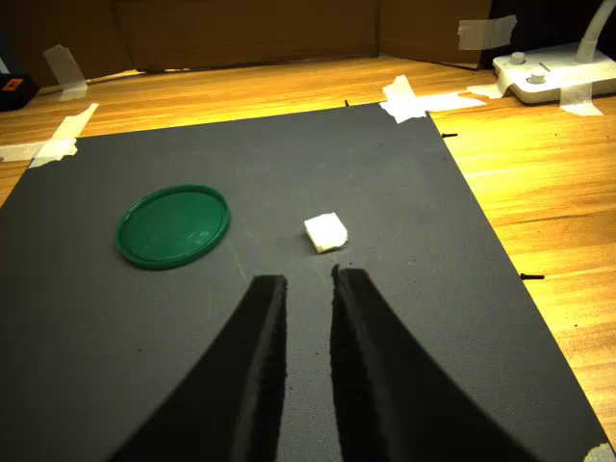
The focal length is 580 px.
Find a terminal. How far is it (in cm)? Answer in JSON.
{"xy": [324, 232], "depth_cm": 35.4}
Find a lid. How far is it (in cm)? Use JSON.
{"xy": [174, 226], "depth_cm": 38.4}
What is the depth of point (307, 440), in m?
0.267
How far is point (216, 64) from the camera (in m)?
0.590
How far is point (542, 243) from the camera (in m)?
0.344
